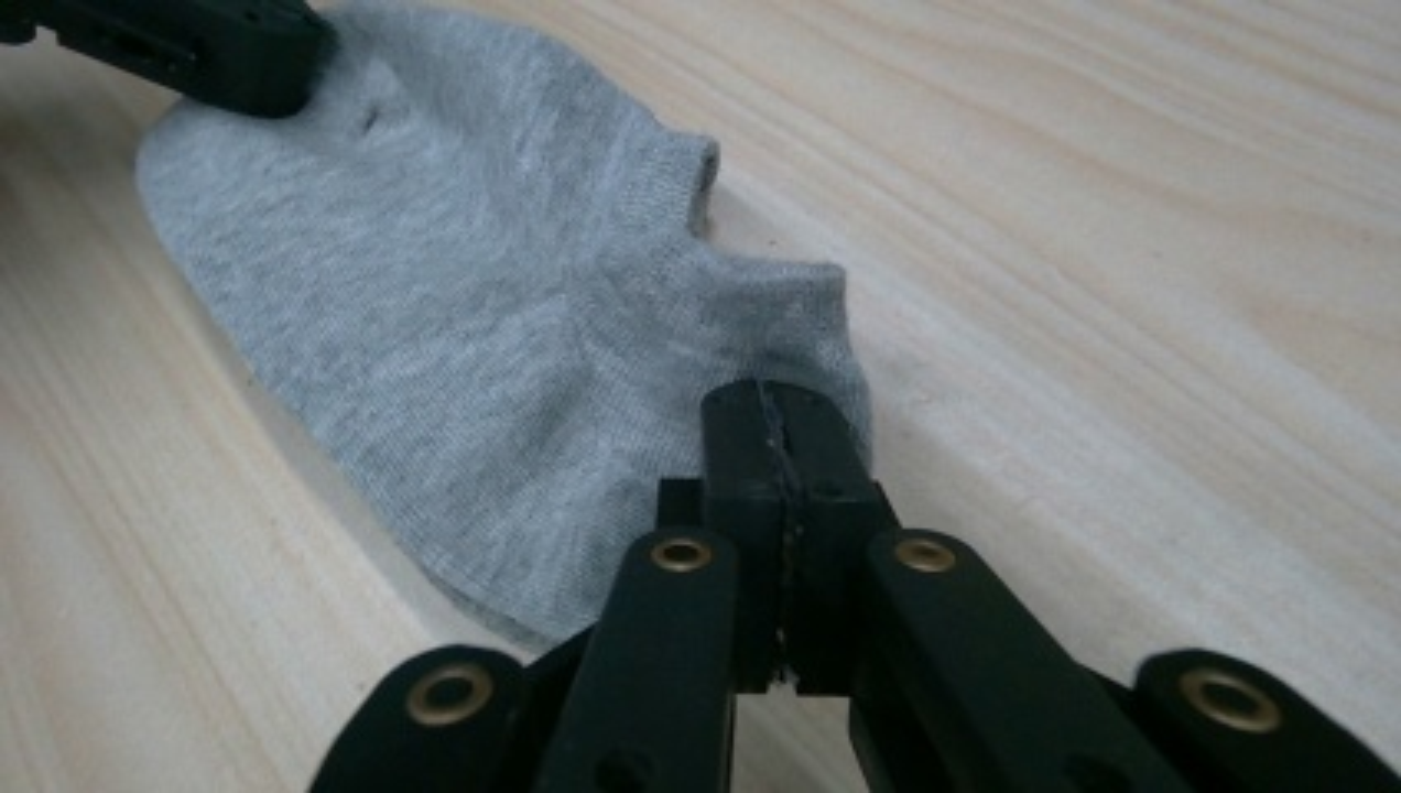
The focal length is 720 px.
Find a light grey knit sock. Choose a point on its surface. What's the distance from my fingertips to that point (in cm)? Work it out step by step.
Where the fingertips would meet: at (756, 438), depth ≈ 11.2 cm
Light grey knit sock: at (470, 292), depth ≈ 12.8 cm
Ahead = object depth - fingertip depth = 12.8 - 11.2 = 1.6 cm
Right of the fingertips ≈ -5.0 cm
Down from the fingertips ≈ -2.5 cm
Total distance = √(ahead² + right² + down²) = √(1.6² + (-5.0)² + (-2.5)²) = 5.8 cm
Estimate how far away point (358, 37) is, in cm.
15.7
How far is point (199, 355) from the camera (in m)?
0.15
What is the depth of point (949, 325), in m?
0.13
